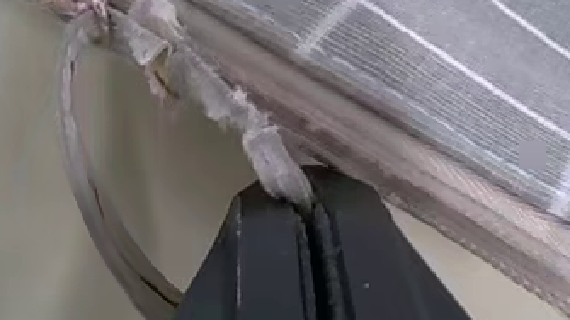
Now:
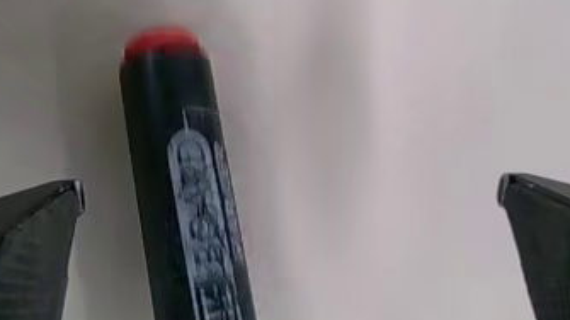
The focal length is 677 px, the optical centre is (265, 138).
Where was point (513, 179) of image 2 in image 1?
on the gripper
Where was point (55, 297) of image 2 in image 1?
on the gripper
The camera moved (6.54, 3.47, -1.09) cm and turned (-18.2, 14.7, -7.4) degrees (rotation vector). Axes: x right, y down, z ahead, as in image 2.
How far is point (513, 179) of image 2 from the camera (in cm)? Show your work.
In image 1: it moves with the camera, so can't triangulate
Depth ≈ 9.9 cm
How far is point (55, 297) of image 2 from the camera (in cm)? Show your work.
In image 1: it moves with the camera, so can't triangulate
Depth ≈ 9.0 cm
